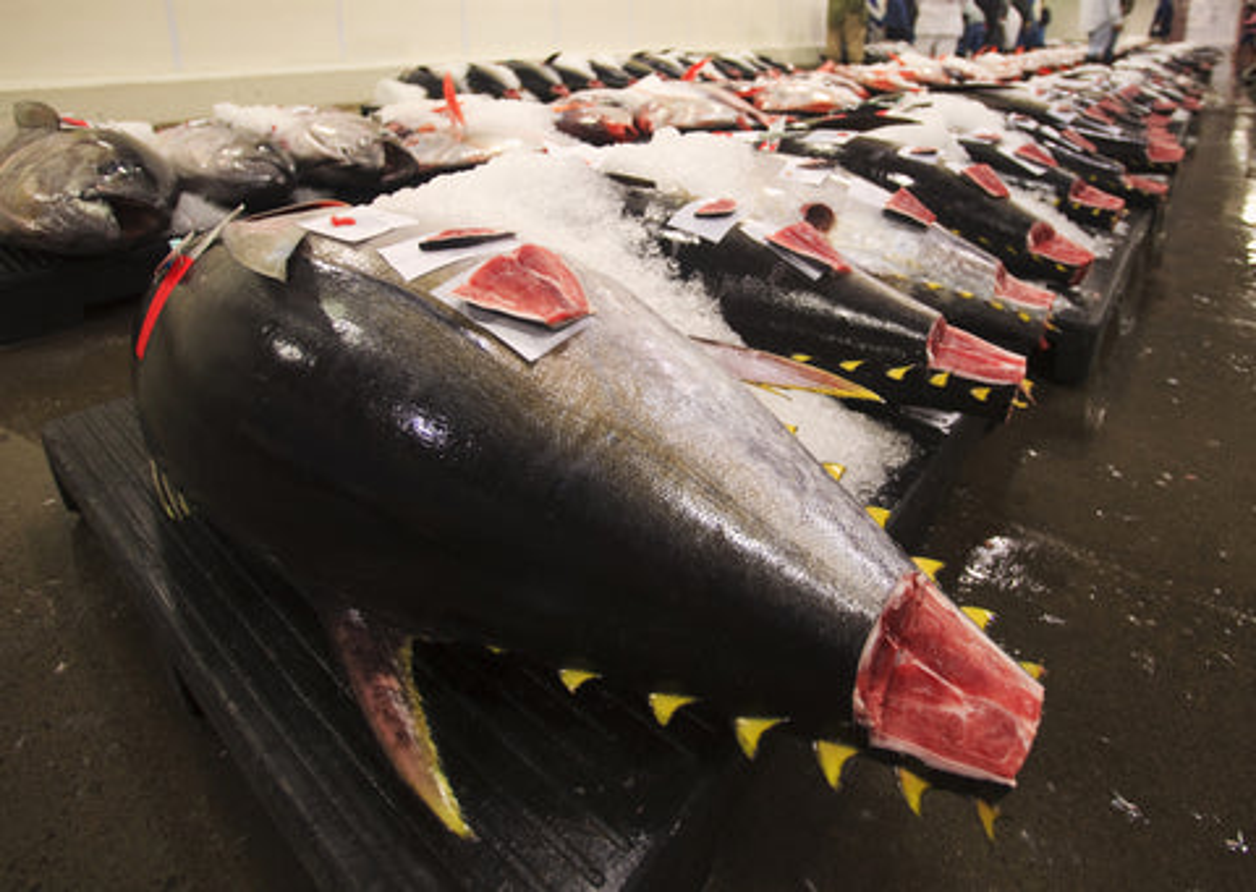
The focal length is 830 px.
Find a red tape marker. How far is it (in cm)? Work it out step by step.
Pixel: (160, 299)
Endpoints: (137, 357), (184, 255)
Size in the image = √((184 - 137)² + (357 - 255)²) = 112 px
Physical size ≈ 13.4 cm
Distance from the camera = focal length × physical size / size in the image = 830 × 13.4 / 112 = 99.3 cm
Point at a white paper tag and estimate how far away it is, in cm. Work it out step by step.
Pixel: (503, 323)
Endpoints: (438, 286), (558, 343)
Size in the image = √((558 - 438)² + (343 - 286)²) = 133 px
Physical size ≈ 13.0 cm
Distance from the camera = focal length × physical size / size in the image = 830 × 13.0 / 133 = 81.1 cm
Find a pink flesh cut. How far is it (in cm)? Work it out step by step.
Pixel: (945, 689)
Endpoints: (880, 618), (1019, 770)
Size in the image = √((1019 - 880)² + (770 - 618)²) = 206 px
Physical size ≈ 16.9 cm
Distance from the camera = focal length × physical size / size in the image = 830 × 16.9 / 206 = 68.1 cm
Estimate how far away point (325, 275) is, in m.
0.83
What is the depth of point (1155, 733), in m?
1.08
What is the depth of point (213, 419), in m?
0.80
